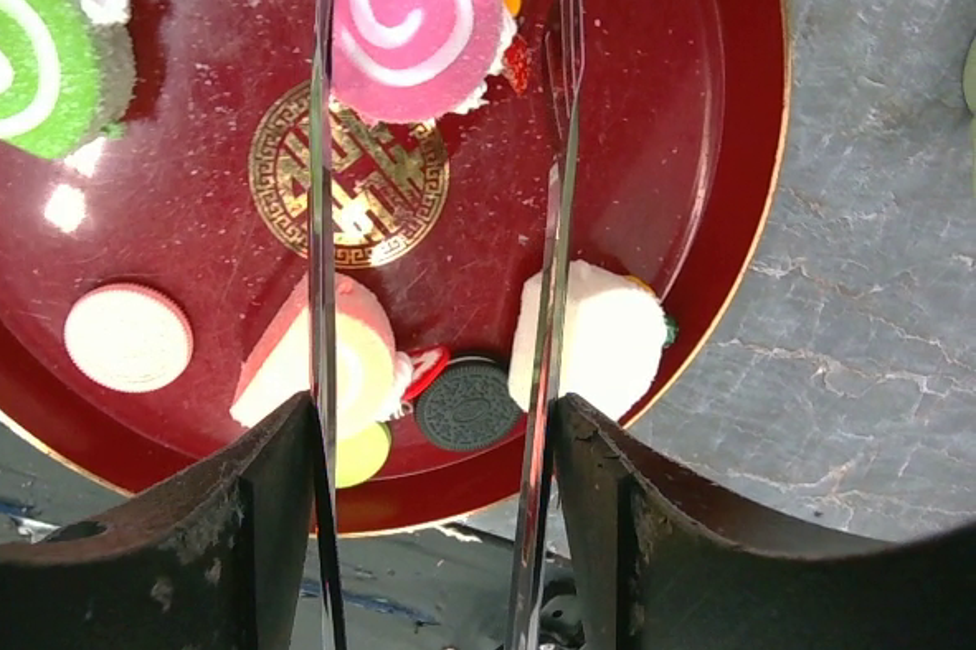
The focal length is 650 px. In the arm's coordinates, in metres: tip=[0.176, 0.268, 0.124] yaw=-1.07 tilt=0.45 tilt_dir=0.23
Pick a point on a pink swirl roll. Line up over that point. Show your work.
Pink swirl roll: pixel (420, 17)
Going straight down, the gripper lands at: (399, 255)
Gap right in the image ≈ 0.006 m
Gap up in the image ≈ 0.081 m
Image right, in the arm's axes = (cos(yaw), sin(yaw)) = (cos(-1.07), sin(-1.07)) = (0.480, -0.877)
Image up, in the arm's axes = (-sin(yaw), cos(yaw)) = (0.877, 0.480)
Move = gap right · image right + gap up · image up = 0.006 · (0.480, -0.877) + 0.081 · (0.877, 0.480) = (0.074, 0.034) m
New position = tip + move = (0.176, 0.268) + (0.074, 0.034) = (0.250, 0.302) m
Length of the move = √(0.074² + 0.034²) = 0.081 m
Already lined up (within 0.02 m)? 0.081 ≥ 0.02, so no
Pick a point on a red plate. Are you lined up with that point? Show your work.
Red plate: pixel (152, 207)
Going straight down, the gripper lands at: (399, 255)
Gap right in the image ≈ -0.086 m
Gap up in the image ≈ 0.023 m
Image right, in the arm's axes = (cos(yaw), sin(yaw)) = (cos(-1.07), sin(-1.07)) = (0.480, -0.877)
Image up, in the arm's axes = (-sin(yaw), cos(yaw)) = (0.877, 0.480)
Move = gap right · image right + gap up · image up = -0.086 · (0.480, -0.877) + 0.023 · (0.877, 0.480) = (-0.021, 0.086) m
New position = tip + move = (0.176, 0.268) + (-0.021, 0.086) = (0.155, 0.354) m
Length of the move = √((-0.021)² + 0.086²) = 0.089 m
Lined up (within 0.02 m)? 0.089 ≥ 0.02, so no
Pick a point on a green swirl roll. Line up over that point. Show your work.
Green swirl roll: pixel (27, 61)
Going straight down, the gripper lands at: (399, 255)
Gap right in the image ≈ -0.100 m
Gap up in the image ≈ 0.072 m
Image right, in the arm's axes = (cos(yaw), sin(yaw)) = (cos(-1.07), sin(-1.07)) = (0.480, -0.877)
Image up, in the arm's axes = (-sin(yaw), cos(yaw)) = (0.877, 0.480)
Move = gap right · image right + gap up · image up = -0.100 · (0.480, -0.877) + 0.072 · (0.877, 0.480) = (0.015, 0.122) m
New position = tip + move = (0.176, 0.268) + (0.015, 0.122) = (0.191, 0.390) m
Length of the move = √(0.015² + 0.122²) = 0.123 m
Already lined up (within 0.02 m)? 0.123 ≥ 0.02, so no
